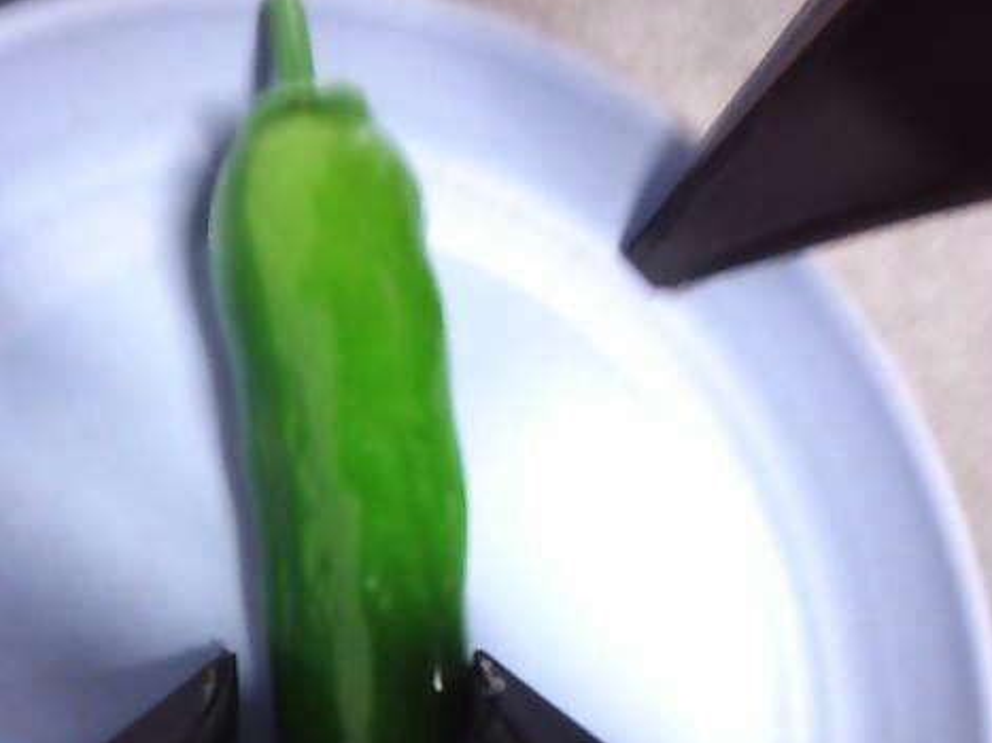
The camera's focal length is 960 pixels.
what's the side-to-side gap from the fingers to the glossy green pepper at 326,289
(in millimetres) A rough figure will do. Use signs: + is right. -4
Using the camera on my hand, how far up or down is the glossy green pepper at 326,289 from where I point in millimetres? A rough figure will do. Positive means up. 52
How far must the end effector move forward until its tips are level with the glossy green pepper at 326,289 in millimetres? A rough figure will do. 16
